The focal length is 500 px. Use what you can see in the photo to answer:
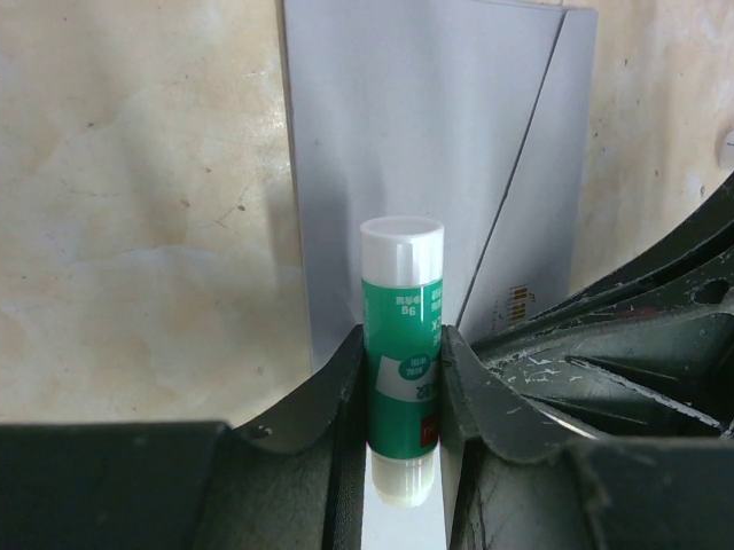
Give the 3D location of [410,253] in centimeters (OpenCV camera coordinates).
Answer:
(1.0, -0.5, 10.8)

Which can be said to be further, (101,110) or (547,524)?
(101,110)

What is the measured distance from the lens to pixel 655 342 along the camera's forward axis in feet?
0.48

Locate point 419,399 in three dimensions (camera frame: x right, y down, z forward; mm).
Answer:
(13, 30, 121)

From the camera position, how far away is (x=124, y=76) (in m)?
0.11

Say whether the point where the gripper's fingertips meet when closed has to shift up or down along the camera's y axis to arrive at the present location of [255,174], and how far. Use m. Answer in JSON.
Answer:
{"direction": "up", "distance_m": 0.044}

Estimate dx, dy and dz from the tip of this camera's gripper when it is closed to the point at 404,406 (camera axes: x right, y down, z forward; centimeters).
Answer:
(-0.2, 1.3, -2.8)

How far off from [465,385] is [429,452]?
38 mm

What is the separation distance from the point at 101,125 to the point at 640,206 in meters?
0.20

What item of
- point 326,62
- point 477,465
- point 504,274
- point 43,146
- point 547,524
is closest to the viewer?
point 547,524

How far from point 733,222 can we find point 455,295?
86 mm

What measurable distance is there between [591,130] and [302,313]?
126 mm

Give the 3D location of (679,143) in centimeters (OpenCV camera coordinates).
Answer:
(13.9, -5.9, 20.9)

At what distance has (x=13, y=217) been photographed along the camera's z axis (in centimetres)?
10.5

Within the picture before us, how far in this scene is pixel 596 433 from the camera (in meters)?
0.16

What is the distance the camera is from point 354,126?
134 millimetres

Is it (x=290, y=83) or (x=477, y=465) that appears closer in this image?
(x=477, y=465)

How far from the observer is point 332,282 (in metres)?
0.14

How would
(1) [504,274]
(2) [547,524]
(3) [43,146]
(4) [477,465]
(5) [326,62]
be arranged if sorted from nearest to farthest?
(2) [547,524] → (4) [477,465] → (3) [43,146] → (5) [326,62] → (1) [504,274]

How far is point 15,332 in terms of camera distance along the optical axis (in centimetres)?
11.1

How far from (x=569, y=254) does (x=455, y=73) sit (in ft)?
0.29

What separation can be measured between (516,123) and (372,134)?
0.179 ft

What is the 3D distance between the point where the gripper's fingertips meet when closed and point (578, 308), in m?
0.06

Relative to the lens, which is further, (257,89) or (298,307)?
(298,307)

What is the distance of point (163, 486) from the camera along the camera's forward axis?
0.108 ft

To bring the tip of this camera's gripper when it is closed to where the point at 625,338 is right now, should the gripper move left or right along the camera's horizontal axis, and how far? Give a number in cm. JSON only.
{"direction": "right", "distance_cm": 6.9}

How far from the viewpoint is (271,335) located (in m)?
0.14
